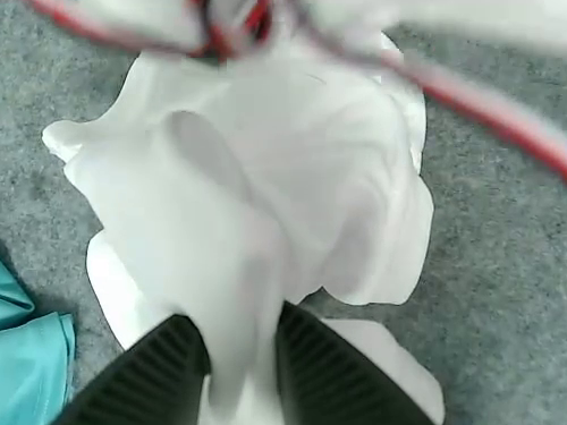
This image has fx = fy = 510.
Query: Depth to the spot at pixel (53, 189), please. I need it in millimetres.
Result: 247
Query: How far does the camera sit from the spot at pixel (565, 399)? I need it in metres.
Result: 0.262
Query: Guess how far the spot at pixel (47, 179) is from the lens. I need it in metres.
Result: 0.246
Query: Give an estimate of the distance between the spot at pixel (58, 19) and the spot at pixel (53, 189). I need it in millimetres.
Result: 78
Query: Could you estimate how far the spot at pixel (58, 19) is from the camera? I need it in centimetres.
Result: 22.1
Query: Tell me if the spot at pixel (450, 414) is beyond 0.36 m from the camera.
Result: no
